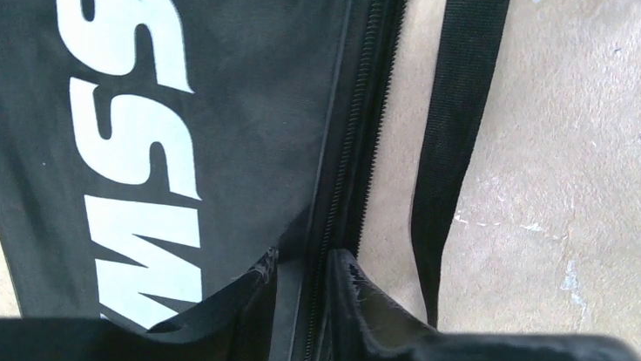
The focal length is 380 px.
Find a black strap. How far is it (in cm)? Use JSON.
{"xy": [477, 3], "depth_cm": 12.2}
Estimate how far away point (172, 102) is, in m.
0.14
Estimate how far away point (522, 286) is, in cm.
14.7
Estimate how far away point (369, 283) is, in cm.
11.2
